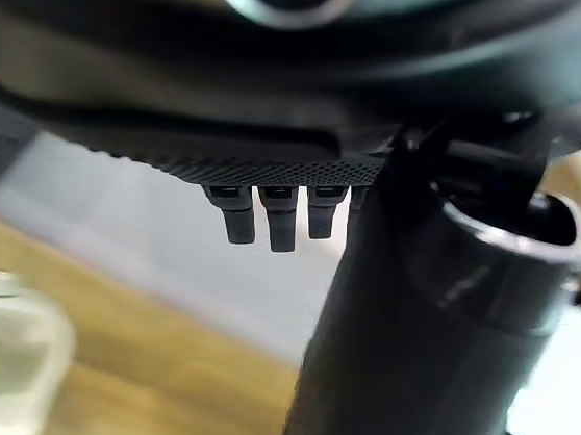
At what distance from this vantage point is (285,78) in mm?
50

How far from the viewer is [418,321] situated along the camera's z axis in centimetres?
6.1

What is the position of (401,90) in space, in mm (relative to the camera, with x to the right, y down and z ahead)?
(18, -20, 49)

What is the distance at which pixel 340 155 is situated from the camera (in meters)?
0.065

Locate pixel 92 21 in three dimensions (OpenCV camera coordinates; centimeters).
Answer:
(-2.7, -2.7, 4.6)

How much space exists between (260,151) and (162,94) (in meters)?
0.019

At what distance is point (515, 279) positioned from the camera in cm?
5.2

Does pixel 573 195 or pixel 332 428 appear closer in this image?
pixel 332 428

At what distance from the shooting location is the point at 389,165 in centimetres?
6.2

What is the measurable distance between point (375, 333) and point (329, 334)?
15 millimetres

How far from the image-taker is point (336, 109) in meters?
0.054

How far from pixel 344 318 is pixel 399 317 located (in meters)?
0.015

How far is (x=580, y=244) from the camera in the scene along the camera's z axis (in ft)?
0.177

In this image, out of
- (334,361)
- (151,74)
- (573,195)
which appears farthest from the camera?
(573,195)

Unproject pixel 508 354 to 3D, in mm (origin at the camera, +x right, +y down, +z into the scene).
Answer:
(43, 27, 58)

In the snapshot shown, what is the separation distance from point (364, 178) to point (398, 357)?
4.5 centimetres

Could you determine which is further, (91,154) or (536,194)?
(91,154)

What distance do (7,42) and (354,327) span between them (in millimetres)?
78

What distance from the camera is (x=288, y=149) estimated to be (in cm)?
6.2

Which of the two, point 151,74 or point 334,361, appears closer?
point 151,74

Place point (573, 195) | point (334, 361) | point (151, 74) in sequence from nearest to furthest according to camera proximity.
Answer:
point (151, 74) → point (334, 361) → point (573, 195)

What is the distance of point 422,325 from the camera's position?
0.061 meters

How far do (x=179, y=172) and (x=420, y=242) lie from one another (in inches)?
2.26
